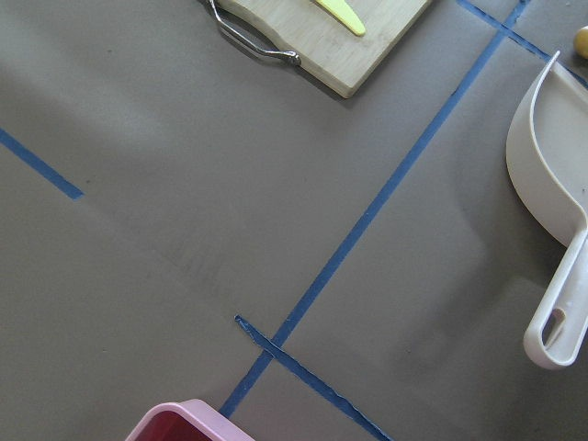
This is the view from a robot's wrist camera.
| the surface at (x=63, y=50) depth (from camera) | 0.395m |
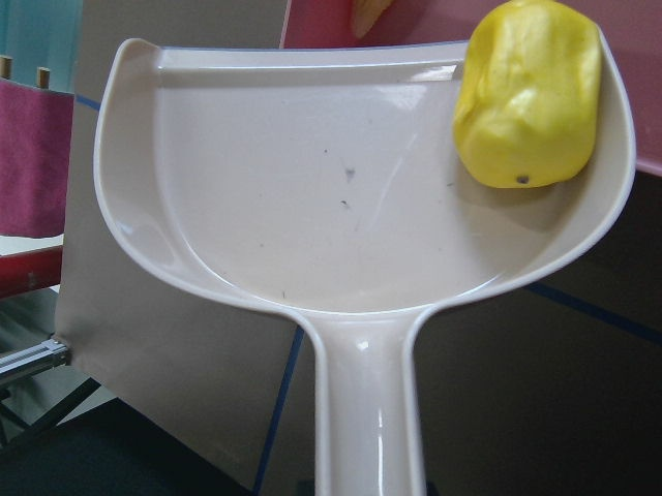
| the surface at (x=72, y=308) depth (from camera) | 0.716m |
